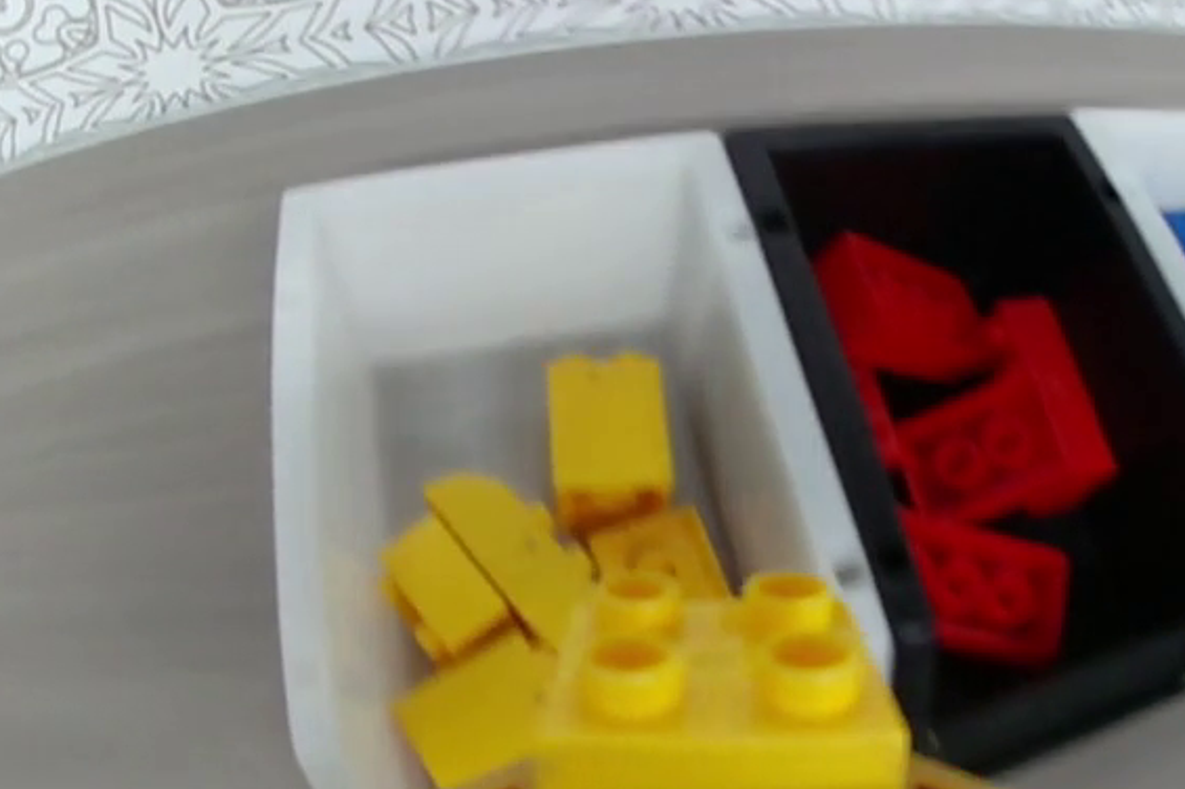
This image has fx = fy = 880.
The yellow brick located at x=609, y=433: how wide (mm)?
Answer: 32 mm
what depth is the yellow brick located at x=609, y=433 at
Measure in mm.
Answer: 233 mm
